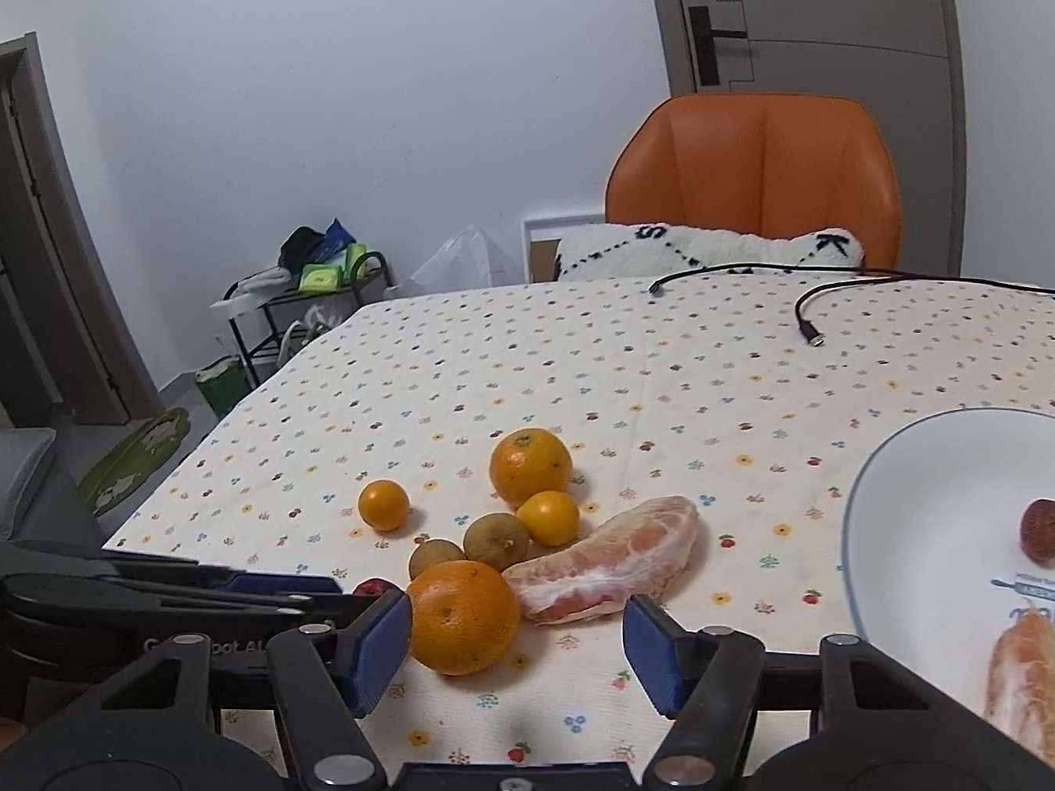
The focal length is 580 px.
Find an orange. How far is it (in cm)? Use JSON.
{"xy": [466, 615], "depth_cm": 19.3}
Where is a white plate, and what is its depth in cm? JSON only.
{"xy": [937, 569], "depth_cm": 18.7}
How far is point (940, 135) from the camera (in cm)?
112.2
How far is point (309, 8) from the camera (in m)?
1.364
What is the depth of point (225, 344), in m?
2.031
